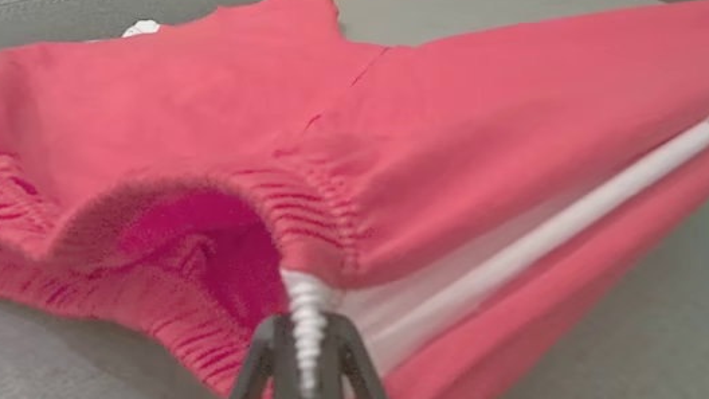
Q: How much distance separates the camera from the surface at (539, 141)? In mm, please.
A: 168 millimeters.
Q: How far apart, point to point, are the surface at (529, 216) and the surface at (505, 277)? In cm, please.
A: 1.9 centimeters.
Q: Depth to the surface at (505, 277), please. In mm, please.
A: 141 millimeters.
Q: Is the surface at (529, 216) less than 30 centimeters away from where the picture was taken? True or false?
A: True.
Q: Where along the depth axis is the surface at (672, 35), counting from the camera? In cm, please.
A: 29.4 centimeters.
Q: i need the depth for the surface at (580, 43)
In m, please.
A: 0.287 meters.
